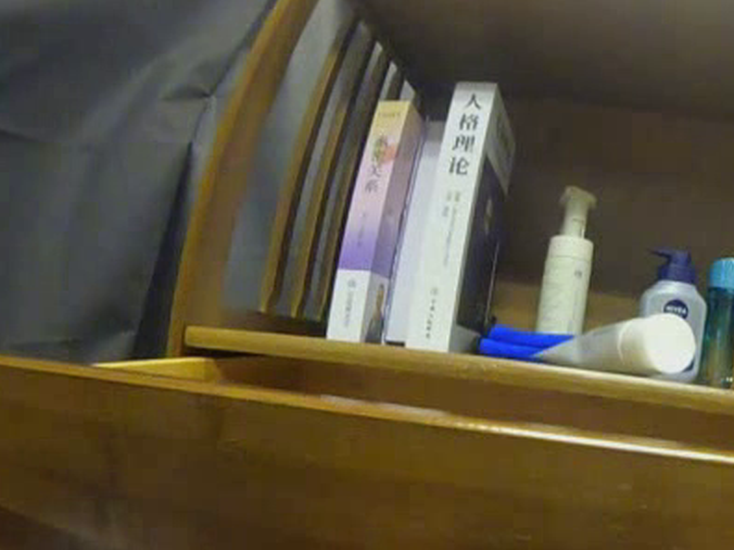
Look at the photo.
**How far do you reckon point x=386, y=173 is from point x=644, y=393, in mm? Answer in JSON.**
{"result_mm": 312}

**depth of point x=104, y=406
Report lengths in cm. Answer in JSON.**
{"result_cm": 15.8}

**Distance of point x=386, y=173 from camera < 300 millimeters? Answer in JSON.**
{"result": false}

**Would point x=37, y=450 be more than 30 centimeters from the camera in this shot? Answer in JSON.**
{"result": false}

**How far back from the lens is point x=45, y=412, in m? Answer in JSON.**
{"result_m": 0.168}

